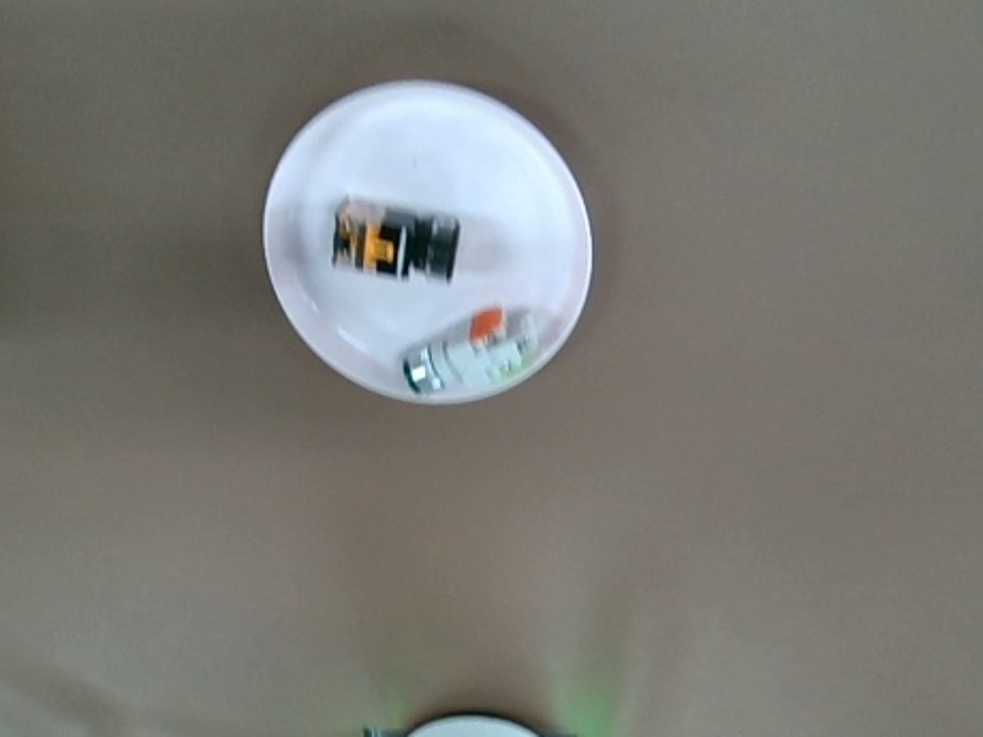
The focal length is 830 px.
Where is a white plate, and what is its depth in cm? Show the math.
Position in the image: (426, 146)
Endpoints: (266, 242), (590, 242)
Apparent span = 590 − 266 = 324 px
Physical span ≈ 18.4 cm
Distance from the camera = focal length × physical span / apparent span = 830 × 18.4 / 324 = 47.1 cm
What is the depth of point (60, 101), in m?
0.441
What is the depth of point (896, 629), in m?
0.632
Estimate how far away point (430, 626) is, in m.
0.650
